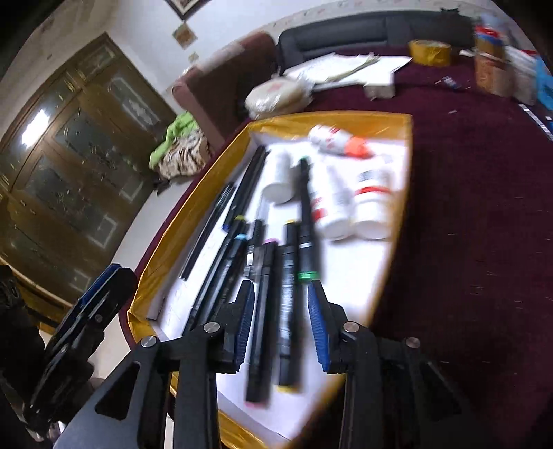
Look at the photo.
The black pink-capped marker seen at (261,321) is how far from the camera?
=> Roughly 15.2 cm.
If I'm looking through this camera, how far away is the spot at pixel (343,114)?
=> Maybe 20.4 cm.
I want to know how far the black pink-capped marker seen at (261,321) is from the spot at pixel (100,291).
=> 11.5 cm or so.
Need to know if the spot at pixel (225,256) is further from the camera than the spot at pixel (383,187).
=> Yes
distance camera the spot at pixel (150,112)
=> Roughly 232.1 cm.
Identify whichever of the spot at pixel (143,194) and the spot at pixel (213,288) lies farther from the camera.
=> Probably the spot at pixel (143,194).
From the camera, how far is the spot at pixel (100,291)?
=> 8.6 cm from the camera.
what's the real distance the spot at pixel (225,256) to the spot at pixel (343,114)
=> Just about 20.1 cm.
